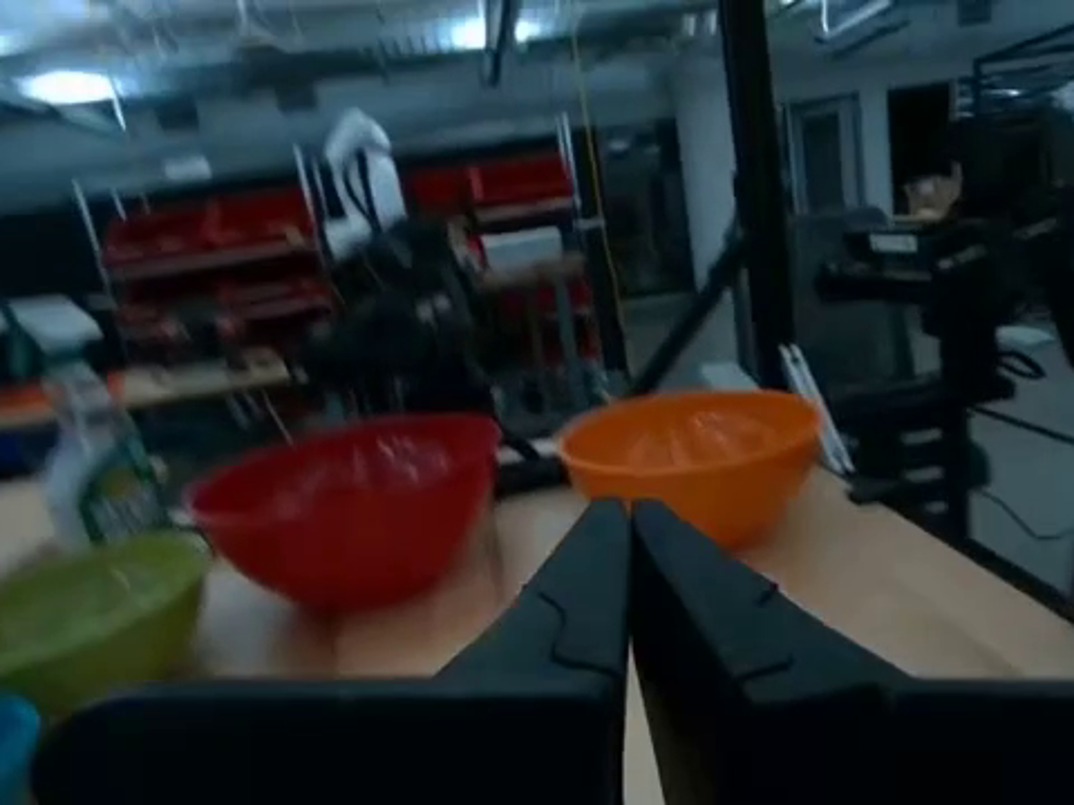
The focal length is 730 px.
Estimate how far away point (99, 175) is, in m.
4.277
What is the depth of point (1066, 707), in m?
0.035
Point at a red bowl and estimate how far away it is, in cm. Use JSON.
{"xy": [341, 513], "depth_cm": 50.1}
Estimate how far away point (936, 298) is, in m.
0.826
